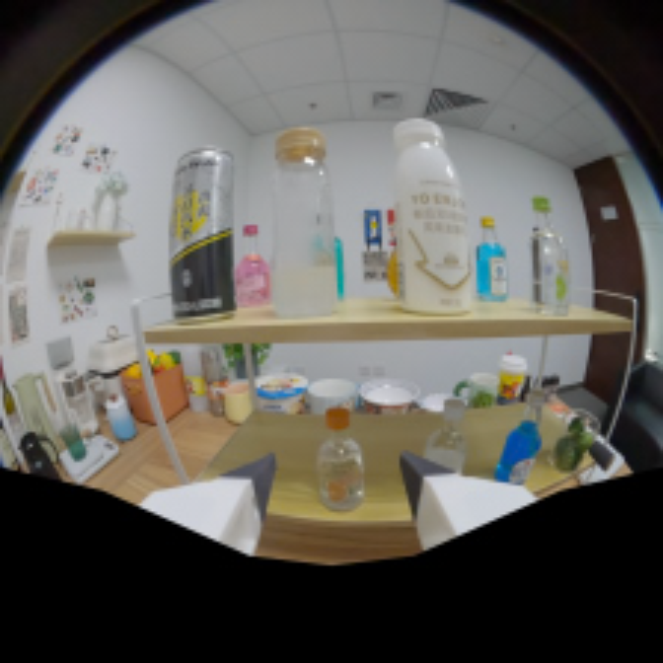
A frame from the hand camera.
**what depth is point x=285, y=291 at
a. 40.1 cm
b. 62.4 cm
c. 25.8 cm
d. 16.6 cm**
d

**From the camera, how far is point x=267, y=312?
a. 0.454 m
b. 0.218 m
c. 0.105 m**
b

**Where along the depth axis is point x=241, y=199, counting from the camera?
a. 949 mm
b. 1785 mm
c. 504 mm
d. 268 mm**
b

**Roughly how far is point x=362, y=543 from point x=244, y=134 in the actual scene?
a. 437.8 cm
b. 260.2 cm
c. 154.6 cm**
b

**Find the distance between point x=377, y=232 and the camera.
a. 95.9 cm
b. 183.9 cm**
b

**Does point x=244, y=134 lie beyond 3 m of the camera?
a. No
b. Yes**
a

